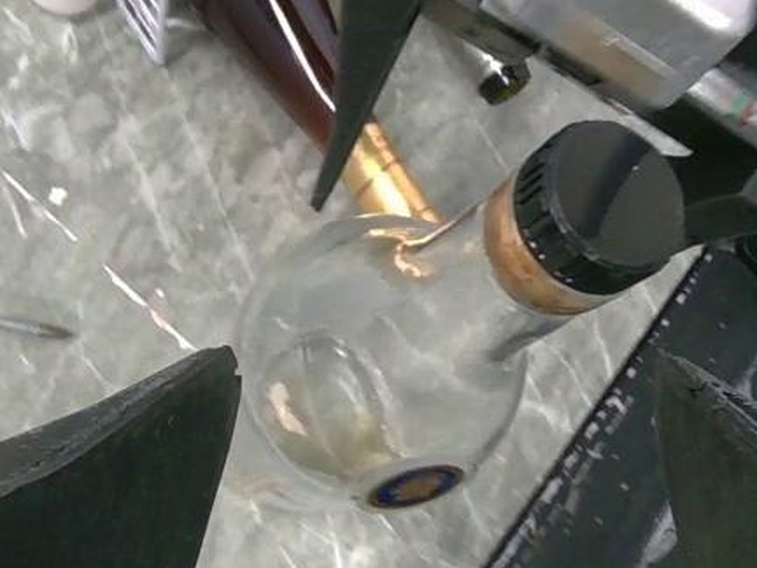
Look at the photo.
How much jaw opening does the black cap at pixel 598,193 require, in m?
0.03 meters
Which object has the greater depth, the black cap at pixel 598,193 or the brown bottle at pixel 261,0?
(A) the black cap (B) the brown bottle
(B)
